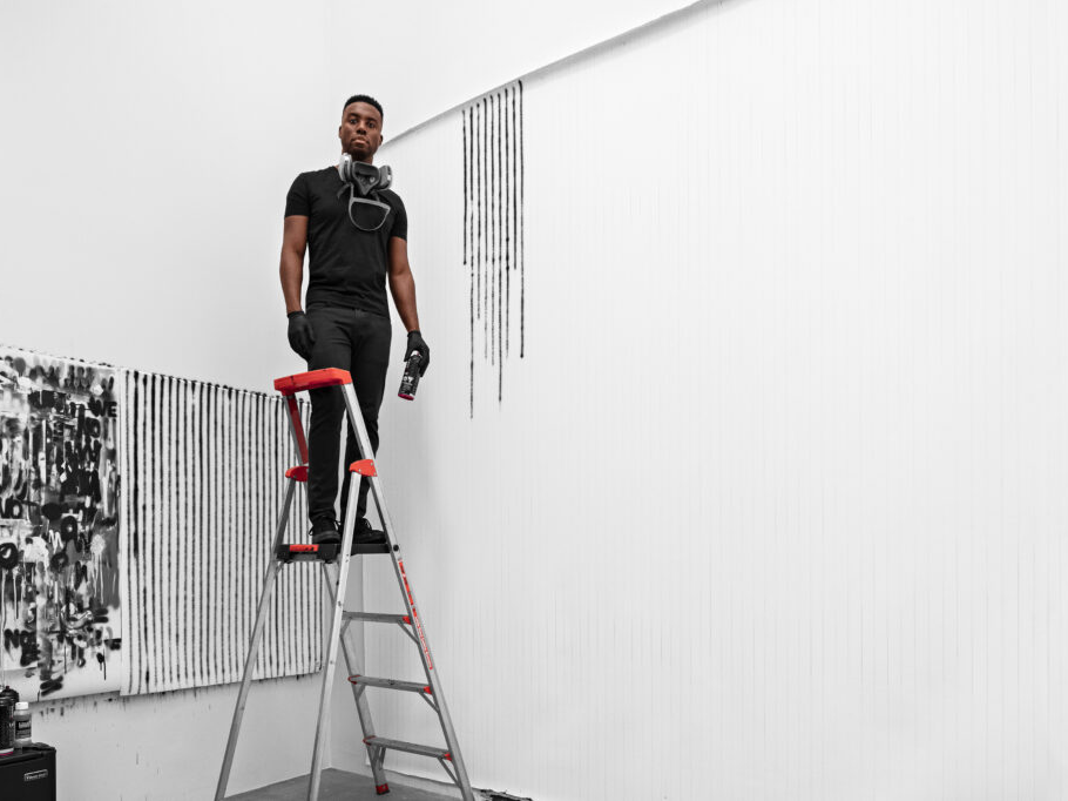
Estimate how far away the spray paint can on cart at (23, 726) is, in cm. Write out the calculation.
Edge pixels: (22, 701), (22, 745)
True size ≈ 10.8 cm
Apparent size = 745 - 701 = 44 px
Focal length ≈ 930 px
Distance from the camera = focal length · true size / apparent size = 930 · 10.8 / 44 = 228.3 cm
